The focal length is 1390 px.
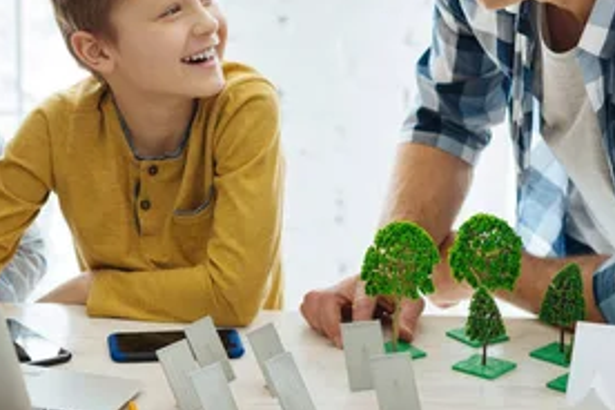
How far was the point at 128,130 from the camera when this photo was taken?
6.51 feet

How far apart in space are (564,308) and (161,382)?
1.67 feet

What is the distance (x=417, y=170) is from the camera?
2130mm

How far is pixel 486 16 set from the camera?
198 centimetres

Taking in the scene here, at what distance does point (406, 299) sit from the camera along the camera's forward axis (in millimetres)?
1843

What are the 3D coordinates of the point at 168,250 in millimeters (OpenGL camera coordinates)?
(-198, -65, -1977)

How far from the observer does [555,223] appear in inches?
83.1

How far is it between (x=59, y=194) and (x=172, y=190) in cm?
17

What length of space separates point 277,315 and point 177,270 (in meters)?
0.16

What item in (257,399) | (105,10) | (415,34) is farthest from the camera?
(415,34)

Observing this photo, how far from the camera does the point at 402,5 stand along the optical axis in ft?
9.97

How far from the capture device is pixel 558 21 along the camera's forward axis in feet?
6.24

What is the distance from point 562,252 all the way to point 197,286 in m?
0.59

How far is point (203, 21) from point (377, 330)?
538 millimetres

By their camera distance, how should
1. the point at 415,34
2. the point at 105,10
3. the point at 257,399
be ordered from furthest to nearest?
the point at 415,34
the point at 105,10
the point at 257,399

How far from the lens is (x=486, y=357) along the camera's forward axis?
1786 millimetres

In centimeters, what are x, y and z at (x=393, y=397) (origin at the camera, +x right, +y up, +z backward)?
(10, -22, -159)

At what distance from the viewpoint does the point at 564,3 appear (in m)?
1.81

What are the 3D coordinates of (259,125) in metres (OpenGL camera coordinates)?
(-0.07, 0.11, -1.95)

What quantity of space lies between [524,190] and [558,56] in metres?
0.33

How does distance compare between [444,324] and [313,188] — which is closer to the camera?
[444,324]

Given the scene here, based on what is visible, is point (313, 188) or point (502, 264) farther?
point (313, 188)
